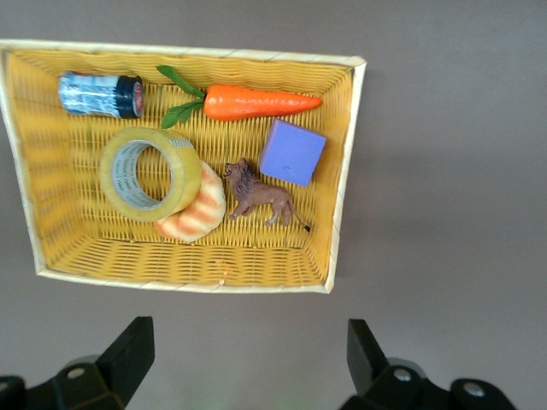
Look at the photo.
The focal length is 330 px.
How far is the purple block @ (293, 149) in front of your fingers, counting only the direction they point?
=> 9.1 in.
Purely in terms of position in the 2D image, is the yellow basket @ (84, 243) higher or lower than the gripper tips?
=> Higher.
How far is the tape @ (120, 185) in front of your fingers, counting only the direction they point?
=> 9.9 in.
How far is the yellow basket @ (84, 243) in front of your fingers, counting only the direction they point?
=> 11.9 in.
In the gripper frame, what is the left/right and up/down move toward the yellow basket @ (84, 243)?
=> Left: 10.1 in, down: 1.1 in.
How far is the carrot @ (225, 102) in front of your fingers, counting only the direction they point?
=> 9.6 in.
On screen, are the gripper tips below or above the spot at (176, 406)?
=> Above.
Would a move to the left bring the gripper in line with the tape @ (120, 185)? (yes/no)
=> Yes.
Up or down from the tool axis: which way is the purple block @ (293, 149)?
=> Up.
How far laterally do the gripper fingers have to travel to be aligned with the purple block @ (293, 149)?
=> Right: 1.3 in.
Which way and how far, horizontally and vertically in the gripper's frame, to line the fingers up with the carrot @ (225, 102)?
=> Left: 1.8 in, up: 6.1 in.
